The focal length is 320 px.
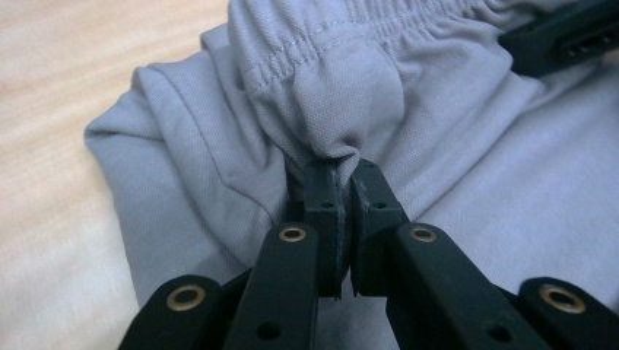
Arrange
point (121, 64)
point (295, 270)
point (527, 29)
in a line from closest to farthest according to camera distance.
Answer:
point (295, 270)
point (527, 29)
point (121, 64)

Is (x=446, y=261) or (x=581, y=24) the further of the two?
(x=581, y=24)

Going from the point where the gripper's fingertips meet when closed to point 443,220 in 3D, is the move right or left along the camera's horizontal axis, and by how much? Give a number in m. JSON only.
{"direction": "right", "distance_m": 0.033}

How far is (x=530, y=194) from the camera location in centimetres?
10.7

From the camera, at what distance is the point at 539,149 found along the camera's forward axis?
0.117 meters

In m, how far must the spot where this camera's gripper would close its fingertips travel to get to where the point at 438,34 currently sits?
0.078

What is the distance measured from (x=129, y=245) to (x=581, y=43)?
0.517 ft

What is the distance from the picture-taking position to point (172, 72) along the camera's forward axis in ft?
0.351

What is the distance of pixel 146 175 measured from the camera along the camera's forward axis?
0.095 m

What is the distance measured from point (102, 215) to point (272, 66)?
0.077 metres

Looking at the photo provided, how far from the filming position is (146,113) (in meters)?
0.101

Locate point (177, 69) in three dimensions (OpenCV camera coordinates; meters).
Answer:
(-0.046, -0.037, 0.109)

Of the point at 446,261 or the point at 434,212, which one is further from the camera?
the point at 434,212

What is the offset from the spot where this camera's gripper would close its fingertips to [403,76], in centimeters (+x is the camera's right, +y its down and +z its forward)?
(2.6, -4.5, 0.8)

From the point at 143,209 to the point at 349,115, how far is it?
66 mm

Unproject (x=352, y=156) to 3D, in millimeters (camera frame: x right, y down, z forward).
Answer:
(13, -6, 98)

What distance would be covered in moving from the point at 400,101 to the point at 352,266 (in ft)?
0.194

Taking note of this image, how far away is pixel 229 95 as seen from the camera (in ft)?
0.341

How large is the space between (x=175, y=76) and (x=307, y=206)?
67 millimetres

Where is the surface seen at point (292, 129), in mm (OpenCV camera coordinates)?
(-5, -14, 98)

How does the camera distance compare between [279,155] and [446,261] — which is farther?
[279,155]

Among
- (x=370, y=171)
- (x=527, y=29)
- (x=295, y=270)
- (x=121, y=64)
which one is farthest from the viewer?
(x=121, y=64)

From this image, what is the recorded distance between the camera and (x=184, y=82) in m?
0.105

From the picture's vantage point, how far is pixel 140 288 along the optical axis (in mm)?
89

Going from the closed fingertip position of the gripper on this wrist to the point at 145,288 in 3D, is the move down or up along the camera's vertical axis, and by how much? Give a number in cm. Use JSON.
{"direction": "down", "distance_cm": 2.4}

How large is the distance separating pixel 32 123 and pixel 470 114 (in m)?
0.167

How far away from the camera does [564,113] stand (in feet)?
0.420
